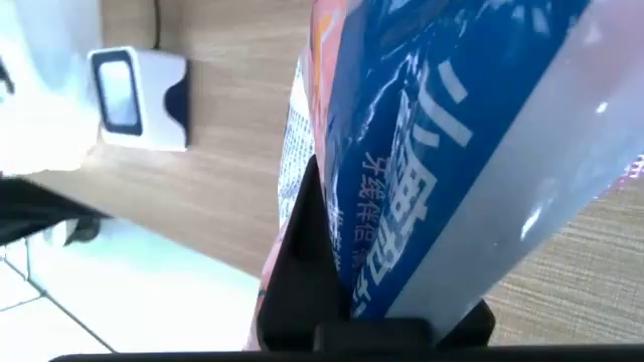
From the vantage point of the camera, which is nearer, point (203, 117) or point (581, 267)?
point (581, 267)

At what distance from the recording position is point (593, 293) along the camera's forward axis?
210mm

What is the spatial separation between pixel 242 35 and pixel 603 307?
1.222 ft

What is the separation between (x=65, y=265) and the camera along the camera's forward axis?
93.53 inches

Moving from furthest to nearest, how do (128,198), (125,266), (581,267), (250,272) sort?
1. (125,266)
2. (128,198)
3. (250,272)
4. (581,267)

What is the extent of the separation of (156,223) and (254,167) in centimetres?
19.1

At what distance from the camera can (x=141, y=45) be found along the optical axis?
1.405 feet

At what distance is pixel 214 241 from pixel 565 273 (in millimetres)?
330

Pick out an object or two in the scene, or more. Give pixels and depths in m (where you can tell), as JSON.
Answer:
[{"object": "scanner", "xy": [136, 99], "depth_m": 0.341}, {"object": "packet", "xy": [443, 151]}]

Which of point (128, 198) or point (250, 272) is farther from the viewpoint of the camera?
point (128, 198)

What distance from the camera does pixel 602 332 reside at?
0.687 ft

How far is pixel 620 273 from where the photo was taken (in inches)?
7.98

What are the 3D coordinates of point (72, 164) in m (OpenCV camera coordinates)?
(-0.396, -0.025, 0.519)

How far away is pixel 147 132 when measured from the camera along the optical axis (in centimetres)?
34.8

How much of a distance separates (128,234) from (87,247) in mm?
535

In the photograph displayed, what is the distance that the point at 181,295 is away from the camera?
1.719 m

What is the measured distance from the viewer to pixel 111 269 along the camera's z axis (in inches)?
81.06

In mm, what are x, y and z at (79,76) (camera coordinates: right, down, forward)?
(-314, -134, 424)
